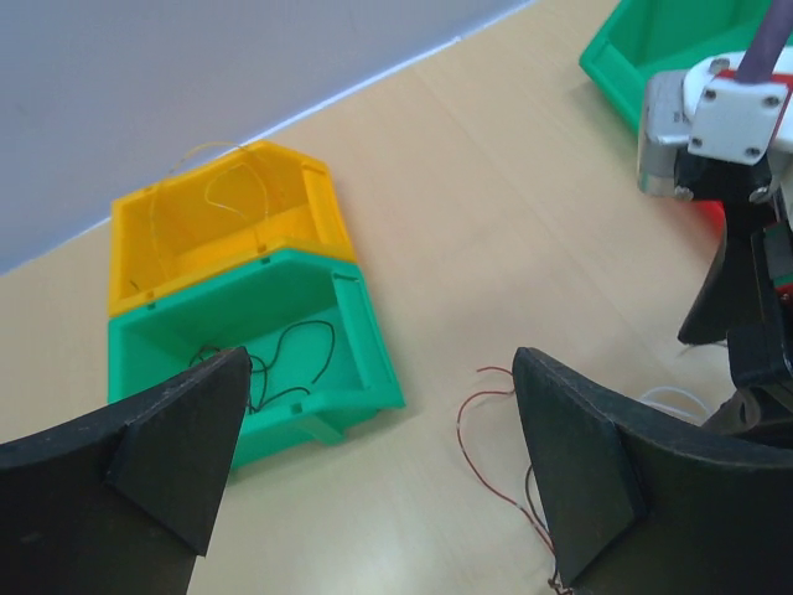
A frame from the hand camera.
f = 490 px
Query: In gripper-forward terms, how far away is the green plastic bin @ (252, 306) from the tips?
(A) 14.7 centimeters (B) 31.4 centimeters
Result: A
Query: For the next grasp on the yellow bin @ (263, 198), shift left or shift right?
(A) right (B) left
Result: B
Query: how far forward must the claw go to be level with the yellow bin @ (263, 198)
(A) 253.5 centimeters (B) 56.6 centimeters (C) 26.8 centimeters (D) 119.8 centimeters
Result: C
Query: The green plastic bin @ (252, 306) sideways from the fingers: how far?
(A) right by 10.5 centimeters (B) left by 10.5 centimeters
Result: B
